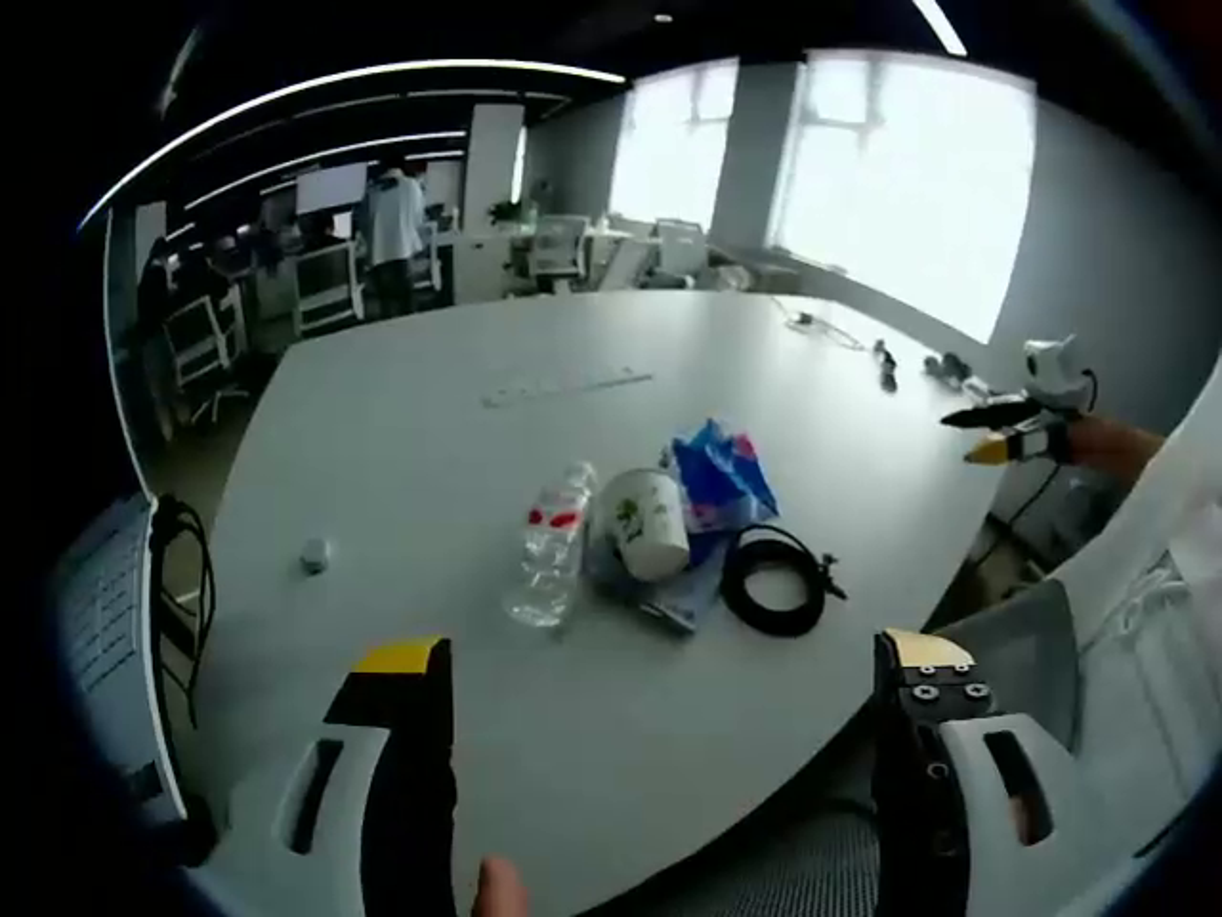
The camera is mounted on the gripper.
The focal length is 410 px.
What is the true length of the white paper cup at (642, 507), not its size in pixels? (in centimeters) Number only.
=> 9.6
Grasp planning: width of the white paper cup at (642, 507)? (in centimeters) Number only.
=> 6.3
